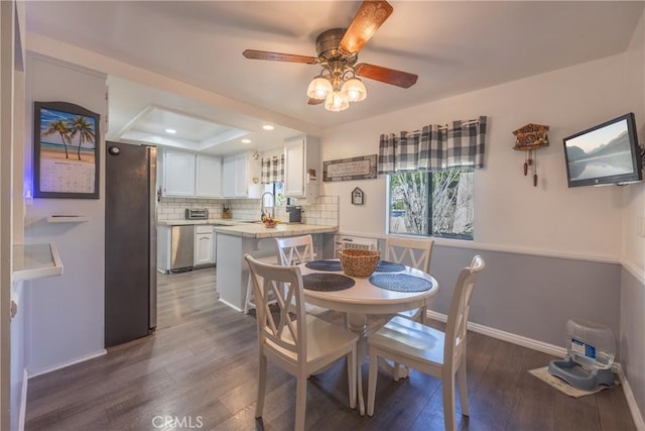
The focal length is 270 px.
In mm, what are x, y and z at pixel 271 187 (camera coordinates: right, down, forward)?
(-928, -515, 4926)

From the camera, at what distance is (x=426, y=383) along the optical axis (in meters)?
1.85

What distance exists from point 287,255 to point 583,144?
2.55m

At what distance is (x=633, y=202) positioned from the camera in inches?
69.9

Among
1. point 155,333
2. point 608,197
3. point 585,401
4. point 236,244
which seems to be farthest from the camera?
point 236,244

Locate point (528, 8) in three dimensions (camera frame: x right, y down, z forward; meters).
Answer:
(1.17, -1.17, 1.53)

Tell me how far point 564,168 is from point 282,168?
356 centimetres

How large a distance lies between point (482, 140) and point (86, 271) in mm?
3519

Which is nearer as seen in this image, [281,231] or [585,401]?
[585,401]

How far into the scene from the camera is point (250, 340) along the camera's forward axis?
2.38 metres

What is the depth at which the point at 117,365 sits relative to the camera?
1.98m

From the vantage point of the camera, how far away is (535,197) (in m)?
2.32

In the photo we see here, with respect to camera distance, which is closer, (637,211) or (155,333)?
(637,211)

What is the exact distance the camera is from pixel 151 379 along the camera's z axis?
184 centimetres

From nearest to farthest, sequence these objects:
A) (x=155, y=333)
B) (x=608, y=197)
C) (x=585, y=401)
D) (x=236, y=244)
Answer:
1. (x=585, y=401)
2. (x=608, y=197)
3. (x=155, y=333)
4. (x=236, y=244)

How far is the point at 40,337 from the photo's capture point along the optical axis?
1.87 m

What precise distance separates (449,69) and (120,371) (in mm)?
3387

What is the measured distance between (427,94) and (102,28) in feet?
8.73

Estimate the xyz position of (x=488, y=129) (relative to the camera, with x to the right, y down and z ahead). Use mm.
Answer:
(1567, -810, 2553)

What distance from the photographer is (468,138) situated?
262 cm

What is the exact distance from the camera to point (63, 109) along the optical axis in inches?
74.7

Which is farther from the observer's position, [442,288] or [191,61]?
[442,288]

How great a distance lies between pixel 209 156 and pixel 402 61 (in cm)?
423
